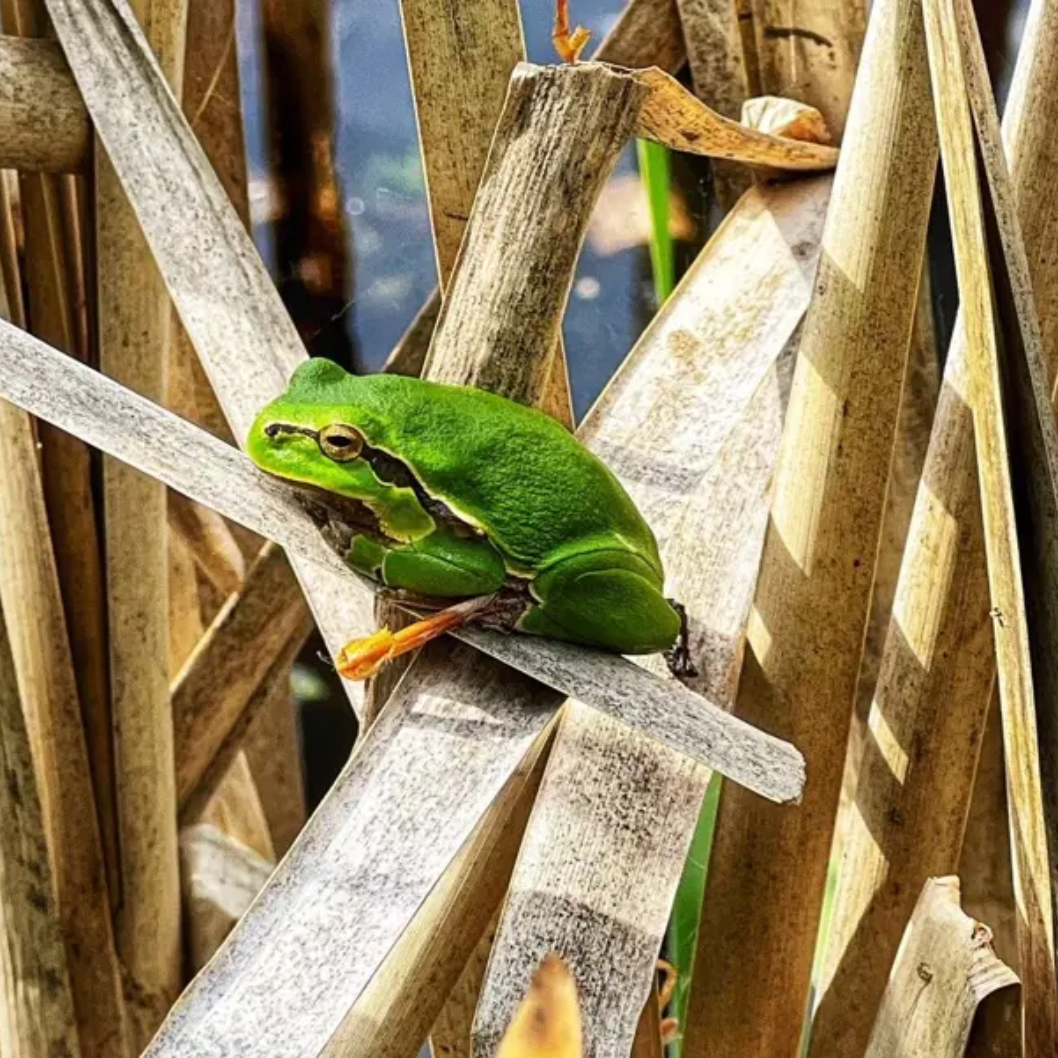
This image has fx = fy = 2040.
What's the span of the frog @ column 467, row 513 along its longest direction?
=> 0.044 m
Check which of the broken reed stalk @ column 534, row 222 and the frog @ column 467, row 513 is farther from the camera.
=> The frog
